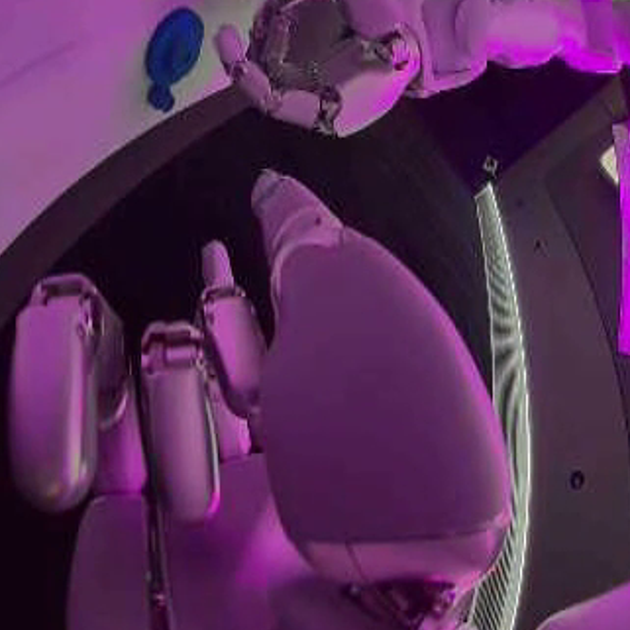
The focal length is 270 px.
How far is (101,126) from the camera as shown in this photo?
0.485 feet

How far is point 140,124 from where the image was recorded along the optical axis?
0.19m

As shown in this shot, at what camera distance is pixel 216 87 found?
0.28 m

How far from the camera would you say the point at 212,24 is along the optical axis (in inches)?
7.15

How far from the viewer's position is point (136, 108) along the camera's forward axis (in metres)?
0.17

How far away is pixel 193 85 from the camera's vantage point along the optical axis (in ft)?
0.75

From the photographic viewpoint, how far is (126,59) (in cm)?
12.7

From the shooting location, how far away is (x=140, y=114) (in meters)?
0.18

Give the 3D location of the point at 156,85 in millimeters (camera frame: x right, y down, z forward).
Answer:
(-139, -164, 172)

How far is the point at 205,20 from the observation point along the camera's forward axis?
170mm

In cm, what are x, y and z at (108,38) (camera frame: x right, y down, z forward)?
(-13.3, -14.5, 10.0)
